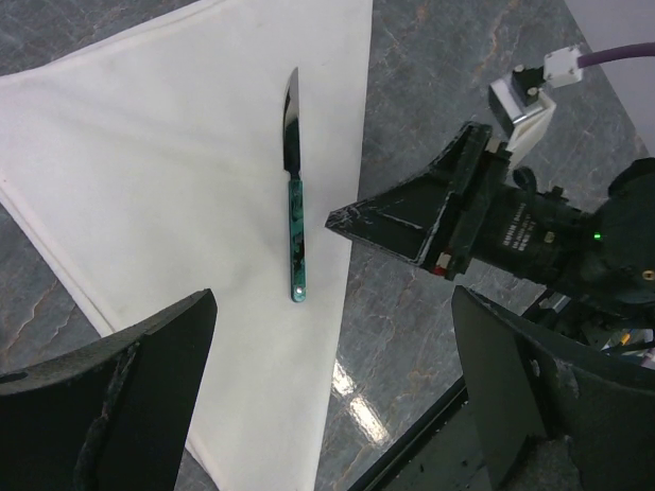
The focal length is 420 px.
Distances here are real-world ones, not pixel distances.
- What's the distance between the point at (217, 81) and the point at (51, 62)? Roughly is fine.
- Roughly 13 cm.
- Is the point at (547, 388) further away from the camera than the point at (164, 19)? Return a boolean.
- False
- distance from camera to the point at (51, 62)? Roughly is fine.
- Roughly 34 cm.
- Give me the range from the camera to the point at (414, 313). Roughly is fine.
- Roughly 43 cm.
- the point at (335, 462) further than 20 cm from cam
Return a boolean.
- True
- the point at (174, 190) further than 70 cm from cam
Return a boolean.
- False
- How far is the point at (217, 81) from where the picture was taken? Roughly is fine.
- Roughly 39 cm.
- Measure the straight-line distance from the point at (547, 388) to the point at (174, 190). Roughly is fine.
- Roughly 34 cm.
